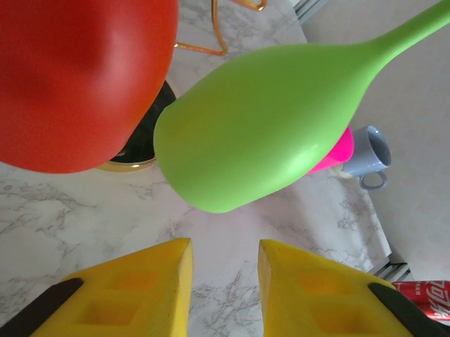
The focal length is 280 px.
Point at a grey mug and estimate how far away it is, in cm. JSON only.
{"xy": [370, 158], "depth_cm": 50.6}
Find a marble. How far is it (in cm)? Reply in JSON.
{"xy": [66, 224], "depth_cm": 24.9}
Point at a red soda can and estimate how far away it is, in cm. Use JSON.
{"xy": [429, 295], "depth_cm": 48.4}
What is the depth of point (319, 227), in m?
0.48
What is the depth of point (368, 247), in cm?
56.0
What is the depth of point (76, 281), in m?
0.06
